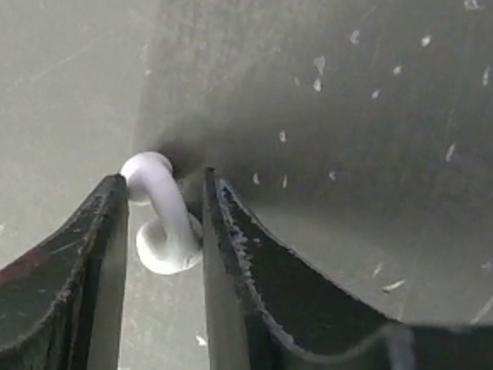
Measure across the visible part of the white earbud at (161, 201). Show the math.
Actual size ≈ 3.0 cm
Endpoints: (151, 152), (176, 274)
Size in pixels = sqrt((176 - 151)^2 + (274 - 152)^2) = 125 px
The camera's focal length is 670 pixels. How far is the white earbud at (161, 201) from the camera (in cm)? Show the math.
Distance from the camera = focal length * actual size / size in pixels = 670 * 3.0 / 125 = 16.1 cm
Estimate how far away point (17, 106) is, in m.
0.183
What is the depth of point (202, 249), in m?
0.154
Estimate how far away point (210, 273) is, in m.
0.121
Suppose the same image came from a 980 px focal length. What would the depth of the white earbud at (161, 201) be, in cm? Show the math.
Distance from the camera = focal length * actual size / size in pixels = 980 * 3.0 / 125 = 23.5 cm
